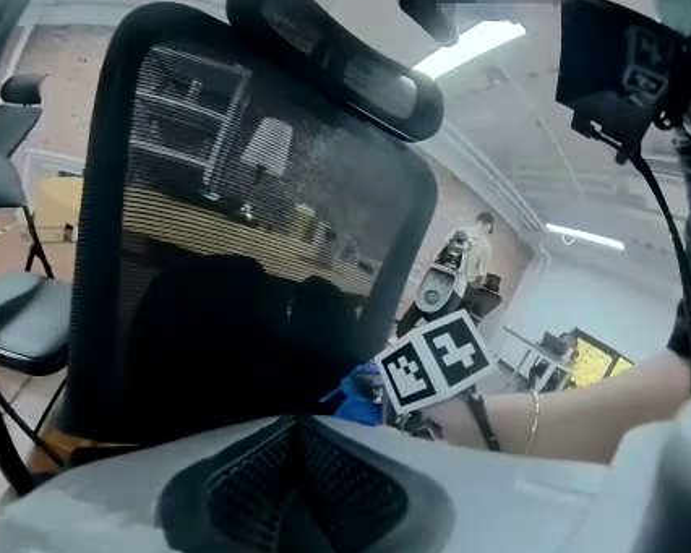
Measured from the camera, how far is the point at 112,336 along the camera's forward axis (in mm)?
166

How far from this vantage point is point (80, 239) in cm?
13.4

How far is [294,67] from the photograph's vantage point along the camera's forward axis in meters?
0.25

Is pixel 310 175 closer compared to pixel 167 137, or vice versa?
pixel 167 137

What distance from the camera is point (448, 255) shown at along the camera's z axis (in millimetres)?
2235

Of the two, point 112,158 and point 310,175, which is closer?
point 112,158

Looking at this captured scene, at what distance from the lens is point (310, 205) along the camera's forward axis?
298mm

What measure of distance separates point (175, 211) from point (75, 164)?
2515 mm

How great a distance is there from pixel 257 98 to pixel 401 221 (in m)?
0.27

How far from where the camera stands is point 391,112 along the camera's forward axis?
1.120 feet

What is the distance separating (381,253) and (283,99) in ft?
0.83

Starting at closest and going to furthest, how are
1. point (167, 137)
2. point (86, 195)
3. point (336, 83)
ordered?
point (86, 195), point (167, 137), point (336, 83)

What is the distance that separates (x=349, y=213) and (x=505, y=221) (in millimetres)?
4547

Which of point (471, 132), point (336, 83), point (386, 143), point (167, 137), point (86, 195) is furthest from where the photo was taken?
point (471, 132)

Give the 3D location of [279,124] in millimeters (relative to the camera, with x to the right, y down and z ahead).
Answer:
(-68, -179, 254)

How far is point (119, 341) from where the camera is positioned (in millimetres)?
172

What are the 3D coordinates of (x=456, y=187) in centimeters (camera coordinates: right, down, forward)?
(157.1, -123.1, 334.7)

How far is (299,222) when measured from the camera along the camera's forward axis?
0.29 metres

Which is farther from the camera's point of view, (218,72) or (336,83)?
(336,83)

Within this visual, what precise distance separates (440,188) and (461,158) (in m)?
0.49

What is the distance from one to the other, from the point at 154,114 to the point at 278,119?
135mm

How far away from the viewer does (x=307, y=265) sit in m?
0.31

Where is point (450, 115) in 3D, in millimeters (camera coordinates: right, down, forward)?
(1291, -1859, 2633)
